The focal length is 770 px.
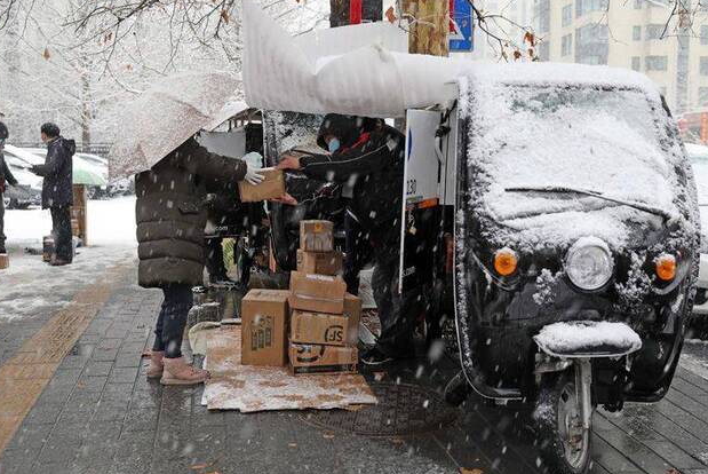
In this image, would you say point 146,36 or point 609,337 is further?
point 146,36

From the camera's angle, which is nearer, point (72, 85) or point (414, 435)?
point (414, 435)

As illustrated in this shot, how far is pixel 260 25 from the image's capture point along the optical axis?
5.50 meters

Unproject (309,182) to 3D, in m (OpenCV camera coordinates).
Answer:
(-0.42, -0.51, 7.25)

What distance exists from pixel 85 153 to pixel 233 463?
107 ft

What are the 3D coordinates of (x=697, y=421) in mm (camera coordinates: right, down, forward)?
(2211, 1190, 4972)

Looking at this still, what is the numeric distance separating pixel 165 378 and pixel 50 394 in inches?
30.0

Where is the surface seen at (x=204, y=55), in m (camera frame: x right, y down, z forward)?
(-4.39, -5.31, 22.53)

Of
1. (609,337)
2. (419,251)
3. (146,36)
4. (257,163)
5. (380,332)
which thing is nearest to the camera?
(609,337)

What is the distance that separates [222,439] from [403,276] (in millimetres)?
1804

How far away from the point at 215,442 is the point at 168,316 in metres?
1.30

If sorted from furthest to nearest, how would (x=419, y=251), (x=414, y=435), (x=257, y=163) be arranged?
(x=257, y=163) → (x=419, y=251) → (x=414, y=435)

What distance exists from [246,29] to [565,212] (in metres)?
2.77

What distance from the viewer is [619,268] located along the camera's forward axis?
4.00m

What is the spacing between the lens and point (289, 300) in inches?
227

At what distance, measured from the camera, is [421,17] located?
7.43 meters

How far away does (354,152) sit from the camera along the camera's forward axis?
5632 millimetres

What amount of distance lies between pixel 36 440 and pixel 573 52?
7321 centimetres

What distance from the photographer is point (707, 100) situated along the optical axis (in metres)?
69.4

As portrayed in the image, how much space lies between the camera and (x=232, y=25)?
66.0ft

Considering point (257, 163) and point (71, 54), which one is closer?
point (257, 163)

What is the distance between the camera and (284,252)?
25.3ft

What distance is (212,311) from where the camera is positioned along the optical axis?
813 cm
